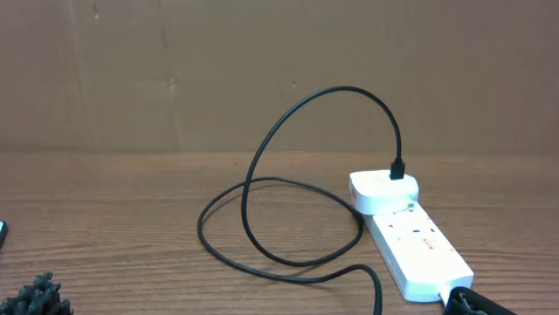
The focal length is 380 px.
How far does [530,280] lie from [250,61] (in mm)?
437

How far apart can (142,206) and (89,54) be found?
0.271 metres

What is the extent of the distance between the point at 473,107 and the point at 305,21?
0.289 meters

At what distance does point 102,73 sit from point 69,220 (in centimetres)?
25.4

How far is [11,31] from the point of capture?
56.5 cm

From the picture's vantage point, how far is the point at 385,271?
370 millimetres

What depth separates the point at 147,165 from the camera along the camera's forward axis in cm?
58.3

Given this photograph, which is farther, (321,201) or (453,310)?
(321,201)

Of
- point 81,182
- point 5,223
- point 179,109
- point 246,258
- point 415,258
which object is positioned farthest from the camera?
point 179,109

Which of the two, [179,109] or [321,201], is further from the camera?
[179,109]

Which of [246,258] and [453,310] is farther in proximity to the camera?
[246,258]

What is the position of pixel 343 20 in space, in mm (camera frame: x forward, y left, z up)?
(550, -90, 194)

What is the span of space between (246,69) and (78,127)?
11.95 inches

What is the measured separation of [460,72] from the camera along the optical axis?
0.576m

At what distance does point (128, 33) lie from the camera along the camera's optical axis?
1.845 ft

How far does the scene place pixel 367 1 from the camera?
0.539m

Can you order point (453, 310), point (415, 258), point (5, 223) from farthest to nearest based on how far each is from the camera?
point (5, 223)
point (415, 258)
point (453, 310)

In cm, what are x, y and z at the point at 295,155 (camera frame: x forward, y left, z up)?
(61.7, -2.5, 0.3)

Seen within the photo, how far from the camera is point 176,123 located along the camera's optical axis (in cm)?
62.1

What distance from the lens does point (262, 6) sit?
0.544 meters

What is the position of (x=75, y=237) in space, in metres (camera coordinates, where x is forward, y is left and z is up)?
(0.418, 0.233, -0.091)

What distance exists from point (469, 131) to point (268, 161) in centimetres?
32.3

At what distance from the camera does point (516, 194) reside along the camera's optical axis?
1.648 feet
